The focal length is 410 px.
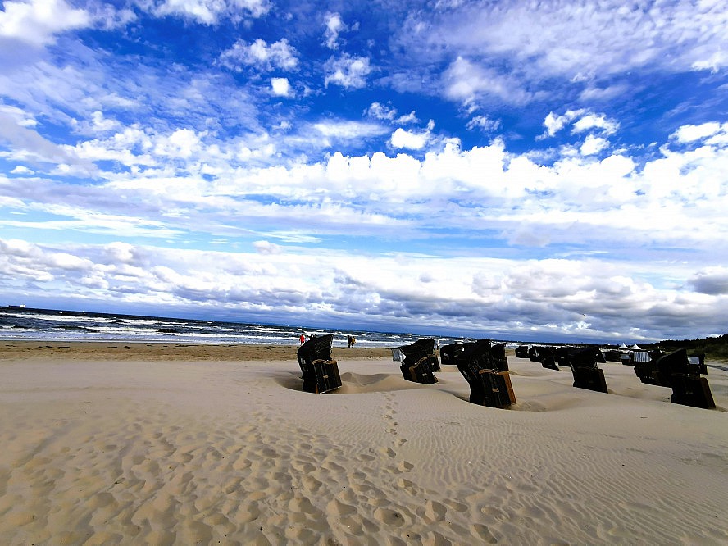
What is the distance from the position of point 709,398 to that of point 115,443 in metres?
15.7

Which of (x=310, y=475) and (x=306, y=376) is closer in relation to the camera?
(x=310, y=475)

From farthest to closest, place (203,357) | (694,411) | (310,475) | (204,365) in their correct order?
(203,357) → (204,365) → (694,411) → (310,475)

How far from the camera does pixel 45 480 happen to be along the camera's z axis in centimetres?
511

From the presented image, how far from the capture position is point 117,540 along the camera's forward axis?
398cm

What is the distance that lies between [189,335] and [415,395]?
46817 mm

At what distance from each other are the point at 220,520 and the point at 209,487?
2.70 feet

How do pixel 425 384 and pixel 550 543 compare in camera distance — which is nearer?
pixel 550 543

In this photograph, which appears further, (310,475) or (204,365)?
(204,365)

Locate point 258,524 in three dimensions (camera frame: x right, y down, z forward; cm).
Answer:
(-110, 263, 429)

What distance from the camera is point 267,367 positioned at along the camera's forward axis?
21.0 metres

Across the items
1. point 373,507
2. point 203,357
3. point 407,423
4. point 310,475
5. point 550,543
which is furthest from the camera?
point 203,357

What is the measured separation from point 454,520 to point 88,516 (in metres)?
3.92

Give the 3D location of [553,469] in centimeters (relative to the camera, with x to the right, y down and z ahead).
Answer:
(276, 286, 596)

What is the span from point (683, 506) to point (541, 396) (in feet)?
33.5

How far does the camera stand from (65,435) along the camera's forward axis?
6.54 metres

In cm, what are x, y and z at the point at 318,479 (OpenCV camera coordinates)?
(-60, 274, 544)

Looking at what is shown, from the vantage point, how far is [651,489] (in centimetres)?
524

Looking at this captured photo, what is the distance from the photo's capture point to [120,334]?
4659 cm

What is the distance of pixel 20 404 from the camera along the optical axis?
821 cm

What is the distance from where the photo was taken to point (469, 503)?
4.80 meters

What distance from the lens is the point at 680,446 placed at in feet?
24.3

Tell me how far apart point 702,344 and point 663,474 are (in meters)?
49.8
